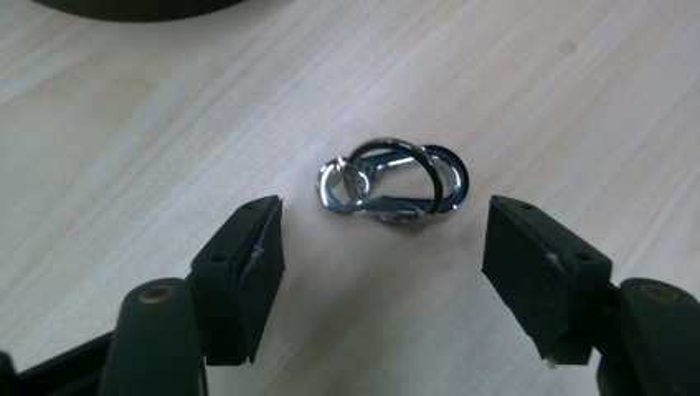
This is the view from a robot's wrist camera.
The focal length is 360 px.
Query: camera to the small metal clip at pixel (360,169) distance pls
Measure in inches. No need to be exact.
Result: approximately 4 in
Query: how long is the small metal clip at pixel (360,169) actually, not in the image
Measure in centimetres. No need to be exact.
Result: approximately 5 cm
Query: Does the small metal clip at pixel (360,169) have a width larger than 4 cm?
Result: no
